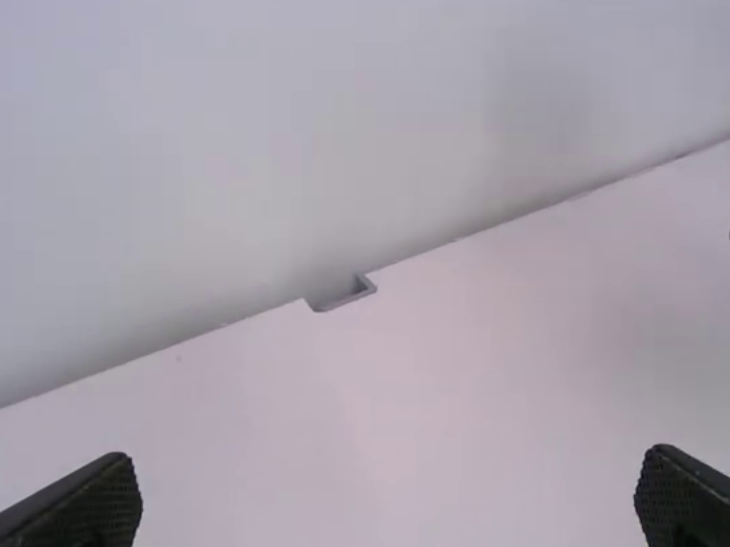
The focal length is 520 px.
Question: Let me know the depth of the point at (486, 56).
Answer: 49.7 cm or so.

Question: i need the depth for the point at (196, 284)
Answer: About 46.8 cm from the camera.

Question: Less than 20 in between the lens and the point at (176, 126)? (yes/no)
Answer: Yes

